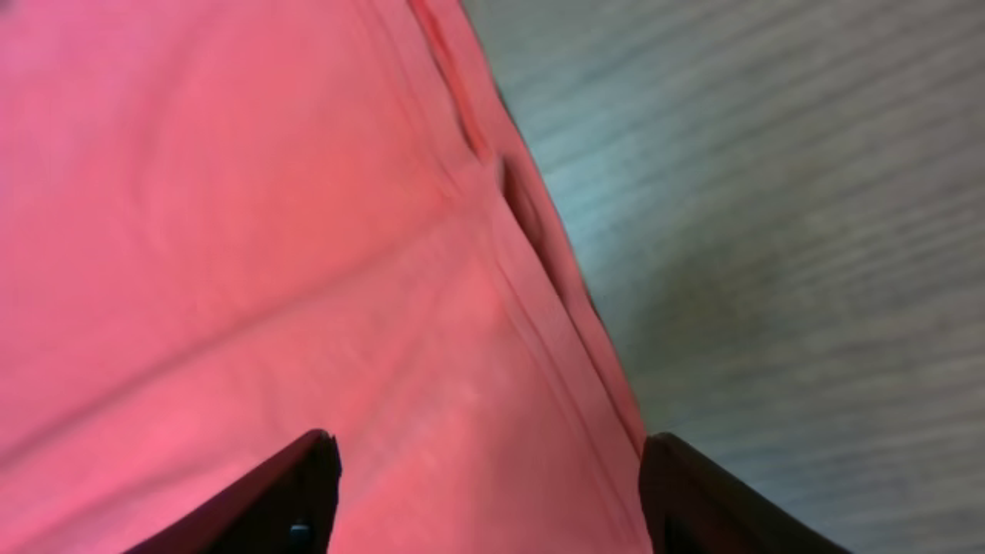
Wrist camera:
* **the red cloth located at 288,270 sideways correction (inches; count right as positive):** -3
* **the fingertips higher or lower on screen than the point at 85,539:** higher
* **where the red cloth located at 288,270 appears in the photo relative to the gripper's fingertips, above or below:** above
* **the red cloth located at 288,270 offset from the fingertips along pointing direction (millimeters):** 120
